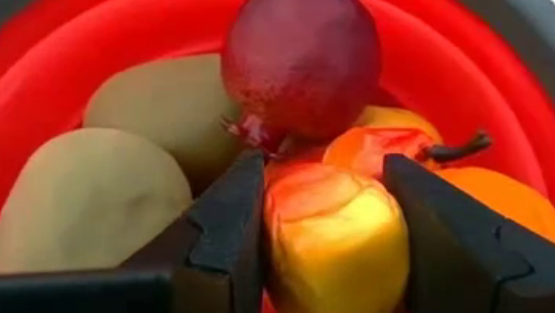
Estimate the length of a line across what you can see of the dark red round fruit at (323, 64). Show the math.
Physical span ≈ 4.4 cm
Edges: (221, 64), (380, 64)
Apparent span = 380 − 221 = 159 px
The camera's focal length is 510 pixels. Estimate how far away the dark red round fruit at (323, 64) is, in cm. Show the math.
Depth = focal length × physical span ÷ apparent span = 510 × 4.4 ÷ 159 = 14.1 cm
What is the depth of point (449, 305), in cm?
7.3
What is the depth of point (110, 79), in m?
0.176
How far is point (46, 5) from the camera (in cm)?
16.5
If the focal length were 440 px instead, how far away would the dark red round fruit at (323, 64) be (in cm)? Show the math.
Depth = focal length × physical span ÷ apparent span = 440 × 4.4 ÷ 159 = 12.2 cm
